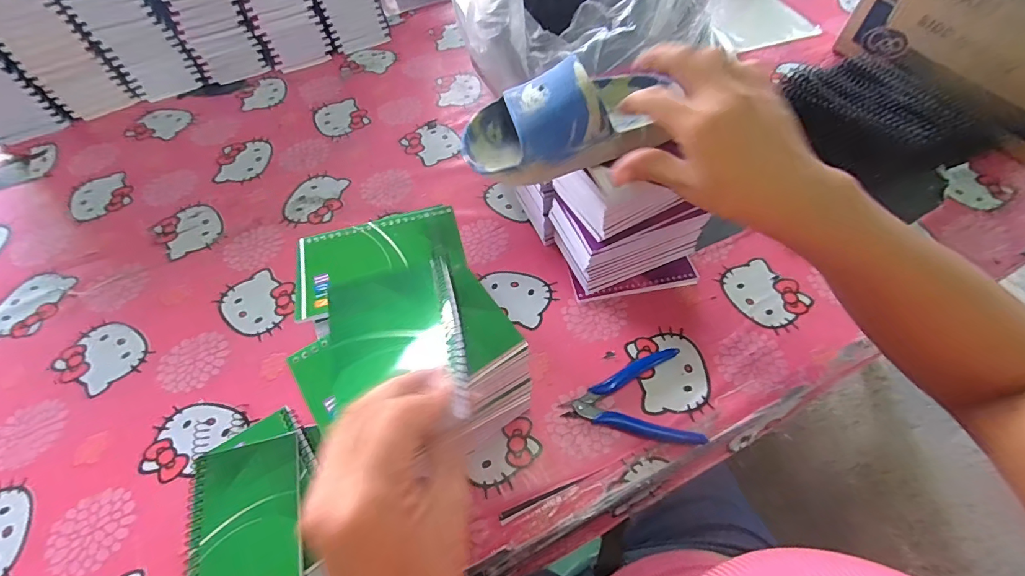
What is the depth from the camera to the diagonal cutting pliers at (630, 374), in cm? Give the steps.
Edges: (565, 414), (707, 442)
True size across the view ≈ 13.4 cm
Size in pixels = √((707 − 565)² + (442 − 414)²) = 145 px
Focal length ≈ 440 px
Distance from the camera = focal length × true size ÷ size in pixels = 440 × 13.4 ÷ 145 = 40.7 cm
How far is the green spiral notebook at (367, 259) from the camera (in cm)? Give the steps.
Edges: (296, 283), (461, 240)
True size across the view ≈ 14.0 cm
Size in pixels = √((461 − 296)² + (283 − 240)²) = 171 px
Distance from the camera = focal length × true size ÷ size in pixels = 440 × 14.0 ÷ 171 = 36.0 cm
